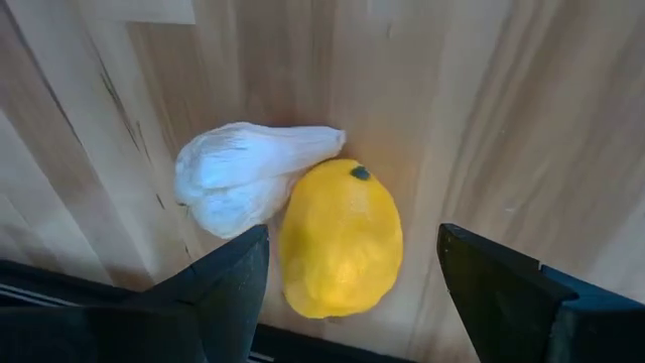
Operator: After a quarter turn counterclockwise, is the garlic above or below the yellow lemon? Return JSON.
Robot: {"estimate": "below"}
Operator: In pixel coordinates with the origin at the top-left and y increasing downward, which has the larger y value: the yellow lemon or the garlic? Return JSON.
Robot: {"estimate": "the yellow lemon"}
Operator: Suppose a toss meant for the yellow lemon hit the garlic instead. Did it go wide to the left or right of the target, as seen by the camera? Return JSON.
Robot: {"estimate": "left"}
